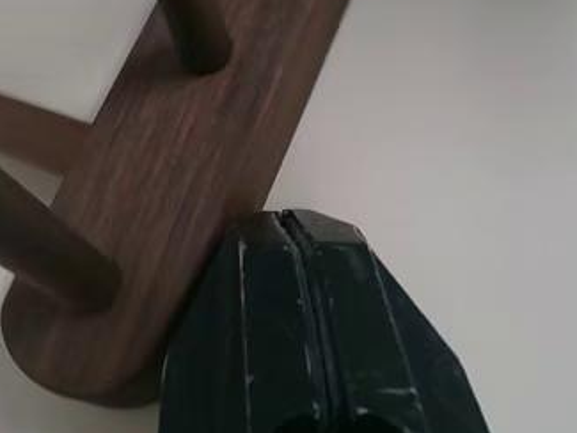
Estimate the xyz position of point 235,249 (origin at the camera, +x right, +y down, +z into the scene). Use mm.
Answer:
(-6, 4, 85)

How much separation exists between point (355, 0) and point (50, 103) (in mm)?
56

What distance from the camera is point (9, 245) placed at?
6.6cm

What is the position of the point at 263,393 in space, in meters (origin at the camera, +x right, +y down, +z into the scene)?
(-0.002, 0.015, 0.063)

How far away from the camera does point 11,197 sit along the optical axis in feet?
0.211

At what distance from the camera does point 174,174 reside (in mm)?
94

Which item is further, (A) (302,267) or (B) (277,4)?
(B) (277,4)

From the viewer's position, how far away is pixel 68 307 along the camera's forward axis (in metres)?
0.086

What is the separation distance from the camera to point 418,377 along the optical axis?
0.218 feet

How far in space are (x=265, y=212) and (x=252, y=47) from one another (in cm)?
2.4

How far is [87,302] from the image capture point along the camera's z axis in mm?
85

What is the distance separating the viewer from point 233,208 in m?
0.095

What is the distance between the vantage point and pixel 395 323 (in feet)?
0.234

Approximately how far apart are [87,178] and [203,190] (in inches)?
0.65

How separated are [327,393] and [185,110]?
0.160 ft

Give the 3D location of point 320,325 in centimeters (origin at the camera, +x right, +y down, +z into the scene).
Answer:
(0.3, 1.1, 7.0)

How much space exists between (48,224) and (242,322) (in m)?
0.022

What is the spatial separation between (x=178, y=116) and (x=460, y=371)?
0.051 metres

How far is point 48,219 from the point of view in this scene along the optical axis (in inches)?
2.78
